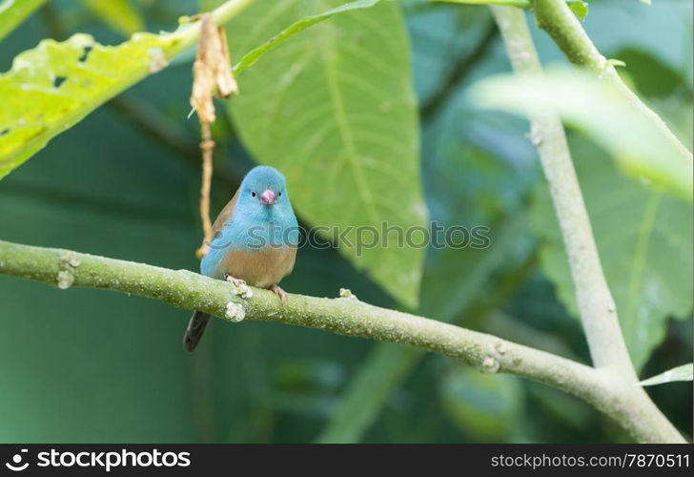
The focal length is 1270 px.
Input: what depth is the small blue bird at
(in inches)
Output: The small blue bird sits about 23.2 inches away.
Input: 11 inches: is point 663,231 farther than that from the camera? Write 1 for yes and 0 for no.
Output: 1
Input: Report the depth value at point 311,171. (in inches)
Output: It's roughly 24.9 inches from the lens.
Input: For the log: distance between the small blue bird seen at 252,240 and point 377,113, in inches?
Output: 3.9 inches or so.
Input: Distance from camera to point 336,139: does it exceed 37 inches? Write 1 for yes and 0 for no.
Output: 0
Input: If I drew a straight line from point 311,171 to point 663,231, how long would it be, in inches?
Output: My estimate is 7.3 inches.
